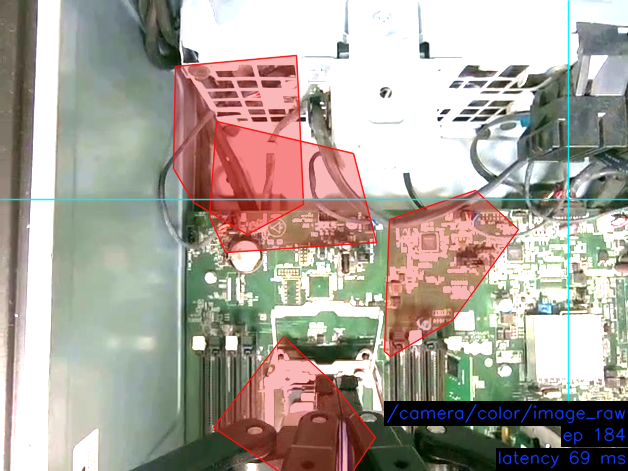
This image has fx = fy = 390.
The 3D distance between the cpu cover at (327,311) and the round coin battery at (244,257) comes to 2.6 inches.
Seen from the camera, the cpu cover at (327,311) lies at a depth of 10.2 inches.
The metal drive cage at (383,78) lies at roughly 7.2 inches from the camera.
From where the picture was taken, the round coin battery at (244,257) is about 10.0 inches away.
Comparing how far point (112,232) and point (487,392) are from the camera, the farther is point (487,392).
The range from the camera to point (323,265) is 10.2 inches.
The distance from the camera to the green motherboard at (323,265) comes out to 10.2 inches.
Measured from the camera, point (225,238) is 10.3 inches away.
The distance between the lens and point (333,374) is 9.8 inches.
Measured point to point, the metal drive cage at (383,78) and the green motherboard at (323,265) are 4.9 inches apart.
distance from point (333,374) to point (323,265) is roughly 2.8 inches
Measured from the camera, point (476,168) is 10.0 inches away.
